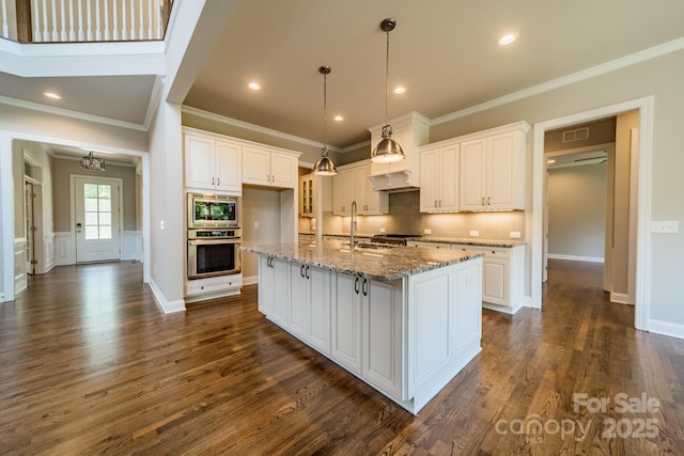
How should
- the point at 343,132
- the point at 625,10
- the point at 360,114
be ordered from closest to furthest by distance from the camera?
the point at 625,10, the point at 360,114, the point at 343,132

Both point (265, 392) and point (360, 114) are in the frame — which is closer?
point (265, 392)

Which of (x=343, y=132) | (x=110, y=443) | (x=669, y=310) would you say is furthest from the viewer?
(x=343, y=132)

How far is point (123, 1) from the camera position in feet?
10.7

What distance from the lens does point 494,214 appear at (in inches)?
161

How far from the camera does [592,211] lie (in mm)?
7695

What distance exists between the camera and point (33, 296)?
405 cm

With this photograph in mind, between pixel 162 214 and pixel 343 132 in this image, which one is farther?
pixel 343 132

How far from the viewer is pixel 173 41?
2701 millimetres

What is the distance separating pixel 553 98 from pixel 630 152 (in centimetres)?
150

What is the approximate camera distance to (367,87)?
3518mm

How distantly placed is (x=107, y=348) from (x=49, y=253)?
6.18 m

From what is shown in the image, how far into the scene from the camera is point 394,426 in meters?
1.56

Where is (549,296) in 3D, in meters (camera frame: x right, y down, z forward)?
(3.35, 1.10, 4.23)

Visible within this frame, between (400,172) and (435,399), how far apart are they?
363 cm

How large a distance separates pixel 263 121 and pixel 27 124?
3.28 meters

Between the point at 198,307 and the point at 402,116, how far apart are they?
439 centimetres

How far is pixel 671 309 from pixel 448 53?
142 inches

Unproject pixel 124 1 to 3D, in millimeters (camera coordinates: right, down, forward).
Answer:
(-2708, -2821, 3262)

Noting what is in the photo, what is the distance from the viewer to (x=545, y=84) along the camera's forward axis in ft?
11.4

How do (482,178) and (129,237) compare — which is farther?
(129,237)

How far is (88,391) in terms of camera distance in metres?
1.87

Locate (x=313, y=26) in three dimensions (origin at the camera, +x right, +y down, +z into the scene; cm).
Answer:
(-26, -186, 241)
